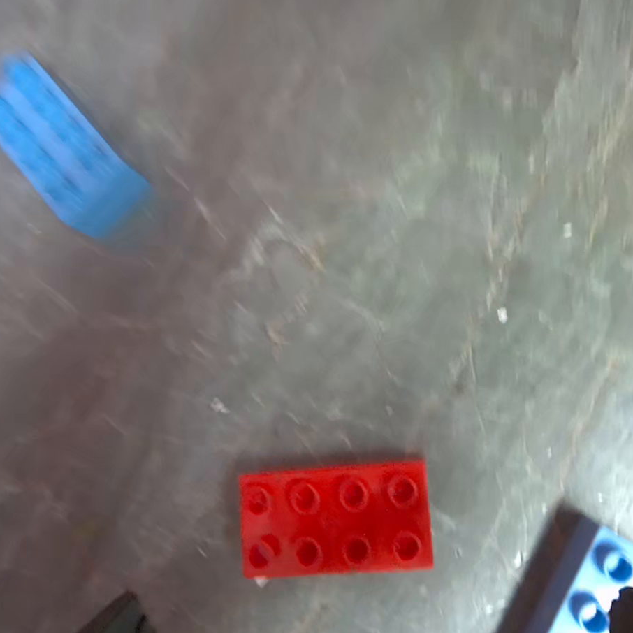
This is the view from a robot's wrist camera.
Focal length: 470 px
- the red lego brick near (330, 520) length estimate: 6.3 cm
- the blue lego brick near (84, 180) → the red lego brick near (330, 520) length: 14.9 cm
